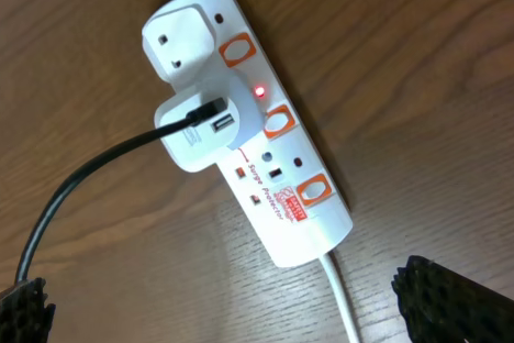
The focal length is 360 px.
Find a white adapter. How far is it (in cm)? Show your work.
Position in the image: (205, 55)
Edge pixels: (163, 5), (303, 263)
Apparent span = sqrt((303 - 163)^2 + (263 - 5)^2) = 294 px
Real span: about 20.5 cm
Depth = focal length * real span / apparent span = 360 * 20.5 / 294 = 25.1 cm
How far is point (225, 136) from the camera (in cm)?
21.7
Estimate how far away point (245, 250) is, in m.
0.303
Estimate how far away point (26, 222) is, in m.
0.369
